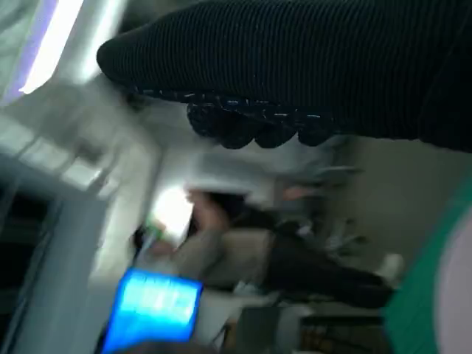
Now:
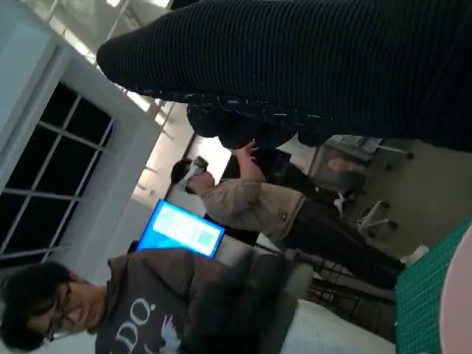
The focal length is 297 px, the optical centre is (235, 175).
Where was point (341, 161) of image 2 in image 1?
[298, 188]
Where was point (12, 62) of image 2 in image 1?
out of view
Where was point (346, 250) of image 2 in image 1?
[325, 279]
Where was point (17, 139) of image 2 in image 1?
out of view
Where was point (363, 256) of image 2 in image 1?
[343, 281]
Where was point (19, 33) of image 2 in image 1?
out of view
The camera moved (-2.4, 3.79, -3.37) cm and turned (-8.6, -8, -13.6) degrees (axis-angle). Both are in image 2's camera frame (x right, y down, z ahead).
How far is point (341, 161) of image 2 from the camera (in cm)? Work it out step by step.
In image 1: (298, 188)
Lens distortion: small
With the camera's turn undone = (298, 188) rotated by (8.6, 8, 13.6) degrees = (343, 163)
Shift in x = 343 - 341 = 2 px, too small to triangulate
Estimated depth ≈ 429.2 cm
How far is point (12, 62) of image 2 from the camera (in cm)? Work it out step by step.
In image 1: out of view, so can't triangulate
Estimated depth ≈ 171.8 cm
